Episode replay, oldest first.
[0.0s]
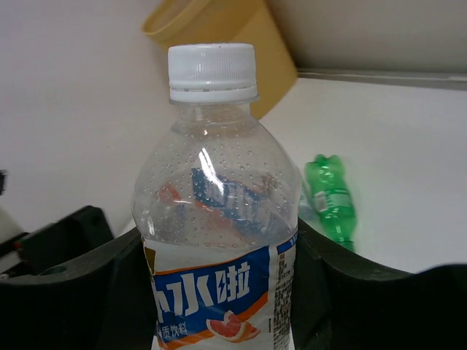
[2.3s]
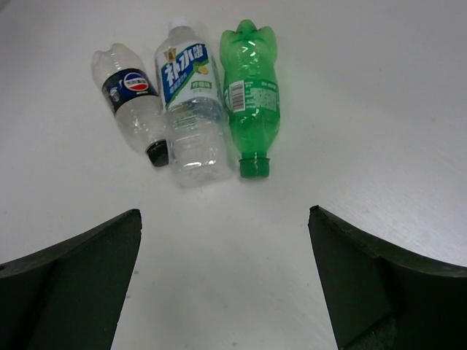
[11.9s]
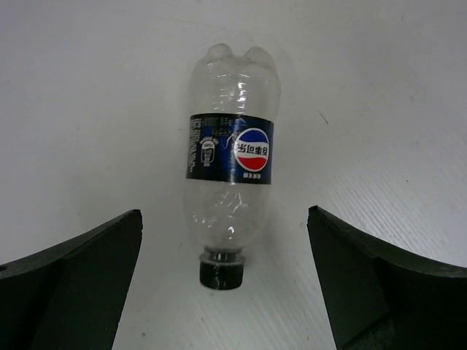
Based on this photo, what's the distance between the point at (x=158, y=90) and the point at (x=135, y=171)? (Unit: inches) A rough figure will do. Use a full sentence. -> The point at (x=135, y=171) lies at a distance from the point at (x=158, y=90) of about 3 inches.
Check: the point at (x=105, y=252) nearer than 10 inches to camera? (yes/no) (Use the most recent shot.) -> yes
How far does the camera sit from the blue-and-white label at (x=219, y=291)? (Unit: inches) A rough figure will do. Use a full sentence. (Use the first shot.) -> The range from the camera to the blue-and-white label at (x=219, y=291) is 4 inches.
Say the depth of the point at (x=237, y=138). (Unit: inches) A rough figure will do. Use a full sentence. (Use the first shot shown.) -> The point at (x=237, y=138) has a depth from the camera of 4 inches.
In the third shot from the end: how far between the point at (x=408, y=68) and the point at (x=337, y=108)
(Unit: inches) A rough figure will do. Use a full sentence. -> The segment joining the point at (x=408, y=68) and the point at (x=337, y=108) has a length of 6 inches.
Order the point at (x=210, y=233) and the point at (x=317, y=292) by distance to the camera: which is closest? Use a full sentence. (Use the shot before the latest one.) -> Comparing how far the point at (x=210, y=233) and the point at (x=317, y=292) are from the camera, the nearer is the point at (x=317, y=292).
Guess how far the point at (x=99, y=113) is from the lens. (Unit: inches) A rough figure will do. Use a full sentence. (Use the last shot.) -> Measured from the camera, the point at (x=99, y=113) is 10 inches away.
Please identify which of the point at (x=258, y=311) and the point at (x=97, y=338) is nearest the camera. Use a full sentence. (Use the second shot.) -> Between the point at (x=258, y=311) and the point at (x=97, y=338), the one more in the foreground is the point at (x=97, y=338).
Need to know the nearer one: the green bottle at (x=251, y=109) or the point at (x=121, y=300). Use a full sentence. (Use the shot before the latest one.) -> In the comparison between the green bottle at (x=251, y=109) and the point at (x=121, y=300), the closer to the camera is the point at (x=121, y=300).
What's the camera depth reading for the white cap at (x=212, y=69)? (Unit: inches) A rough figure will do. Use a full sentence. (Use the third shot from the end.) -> The distance between the camera and the white cap at (x=212, y=69) comes out to 4 inches.
